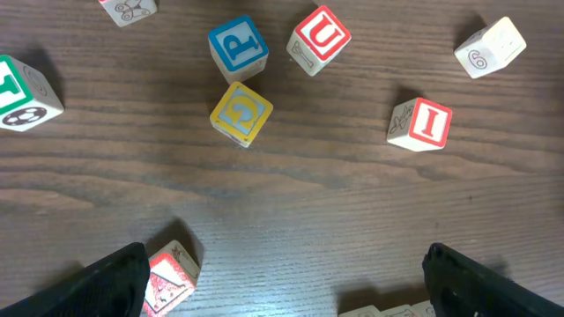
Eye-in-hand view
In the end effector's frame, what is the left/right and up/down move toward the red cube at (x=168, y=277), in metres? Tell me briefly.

Shift 0.068 m to the left and 0.065 m down.

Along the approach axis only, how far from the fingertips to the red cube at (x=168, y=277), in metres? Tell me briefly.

0.049 m from the fingertips.

